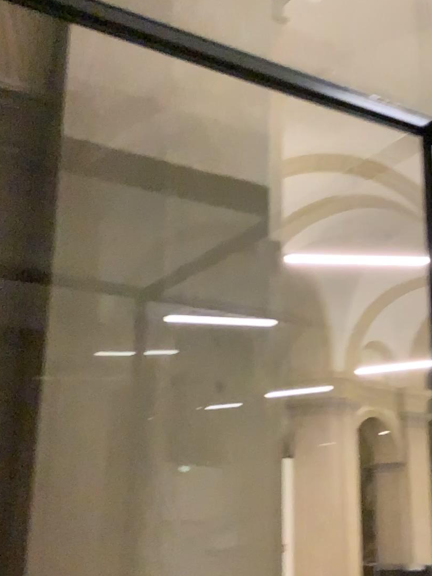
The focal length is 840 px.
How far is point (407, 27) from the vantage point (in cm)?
270

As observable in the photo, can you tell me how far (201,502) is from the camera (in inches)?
112

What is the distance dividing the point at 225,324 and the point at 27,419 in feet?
2.60

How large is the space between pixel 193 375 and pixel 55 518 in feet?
2.19

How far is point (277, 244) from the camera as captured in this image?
3573 millimetres

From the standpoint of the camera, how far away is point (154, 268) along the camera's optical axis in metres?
2.98

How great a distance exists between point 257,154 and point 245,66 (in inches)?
24.8

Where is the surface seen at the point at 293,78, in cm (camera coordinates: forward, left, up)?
(291, -27, 73)

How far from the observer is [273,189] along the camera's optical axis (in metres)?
3.54

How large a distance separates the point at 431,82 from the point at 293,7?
746mm

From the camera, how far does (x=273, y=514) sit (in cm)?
317

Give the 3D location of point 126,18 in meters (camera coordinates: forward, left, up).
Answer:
(2.66, 0.28, 0.84)

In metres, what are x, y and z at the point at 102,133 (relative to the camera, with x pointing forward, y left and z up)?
(3.00, 0.40, 0.54)

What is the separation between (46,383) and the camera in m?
2.71

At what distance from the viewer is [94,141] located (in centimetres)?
298

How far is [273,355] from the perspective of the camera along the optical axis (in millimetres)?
3357
